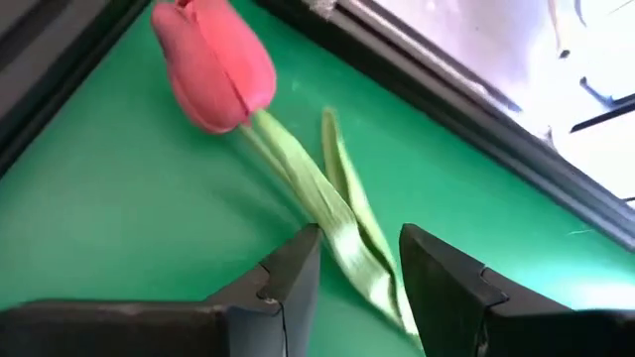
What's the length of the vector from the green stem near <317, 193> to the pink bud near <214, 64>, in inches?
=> 2.6
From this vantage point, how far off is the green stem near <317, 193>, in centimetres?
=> 13.9
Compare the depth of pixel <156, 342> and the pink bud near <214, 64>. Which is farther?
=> pink bud near <214, 64>
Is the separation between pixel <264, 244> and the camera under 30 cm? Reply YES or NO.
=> YES
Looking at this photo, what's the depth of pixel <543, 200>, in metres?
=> 0.222
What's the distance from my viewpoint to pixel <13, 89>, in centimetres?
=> 9.6
